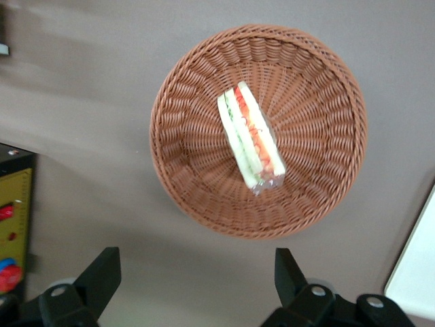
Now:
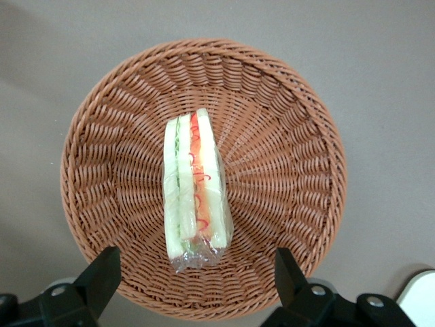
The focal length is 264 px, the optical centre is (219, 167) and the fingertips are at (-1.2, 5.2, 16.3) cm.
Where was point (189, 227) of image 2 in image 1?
[258, 164]
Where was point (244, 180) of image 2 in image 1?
[284, 129]
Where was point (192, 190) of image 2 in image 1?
[251, 141]
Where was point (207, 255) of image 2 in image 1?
[274, 180]
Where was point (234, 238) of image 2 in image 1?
[286, 174]
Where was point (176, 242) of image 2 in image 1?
[251, 177]
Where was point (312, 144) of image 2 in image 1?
[332, 87]
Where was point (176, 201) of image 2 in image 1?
[243, 152]
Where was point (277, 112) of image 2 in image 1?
[299, 69]
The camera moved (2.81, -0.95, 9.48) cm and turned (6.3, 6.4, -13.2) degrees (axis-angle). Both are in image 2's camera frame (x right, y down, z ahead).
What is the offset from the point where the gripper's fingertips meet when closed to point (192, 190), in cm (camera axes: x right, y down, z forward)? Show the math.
In image 1: (251, 141)
Lens distortion: small
Corrected for the turn = (251, 141) rotated by (-6.3, -6.4, 13.2) degrees = (223, 175)
Disparity in x = 223 - 192 = 31 px
Pixels from centre = 223 - 219 = 4 px
Depth = (focal length · move right - pixels from centre · move ahead) / disparity = (264 · 2.81 - 4 · 9.48) / 31 = (741.84 - 37.92) / 31 = 703.92 / 31 = 22.7 cm
Right of the camera = (x - centre x) · depth / focal length = (192 - 219) · 22.7 / 264 = -2.3 cm
Down from the camera = (y - centre y) · depth / focal length = (190 - 167) · 22.7 / 264 = 2.0 cm
Offset = (right, down, depth) - fingertips = (-2.3, 2.0, 22.7) - (-1.2, 5.2, 16.3) = (-1.1, -3.2, 6.4) cm
Between the fingers? no
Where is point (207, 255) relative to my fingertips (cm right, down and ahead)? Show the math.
In image 1: (274, 180)
Lens distortion: small
Corrected for the turn = (274, 180) rotated by (-6.3, -6.4, 13.2) degrees = (237, 218)
Disparity in y = 218 - 255 = -37 px
Pixels from centre = 218 - 167 = 51 px
Depth = (focal length · move down - pixels from centre · move ahead) / disparity = (264 · (-0.95) - 51 · 9.48) / (-37) = (-250.8 - 483.48) / (-37) = -734.28 / (-37) = 19.8 cm
Right of the camera = (x - centre x) · depth / focal length = (207 - 219) · 19.8 / 264 = -0.9 cm
Down from the camera = (y - centre y) · depth / focal length = (255 - 167) · 19.8 / 264 = 6.6 cm
Offset = (right, down, depth) - fingertips = (-0.9, 6.6, 19.8) - (-1.2, 5.2, 16.3) = (0.3, 1.4, 3.5) cm
Between the fingers? no
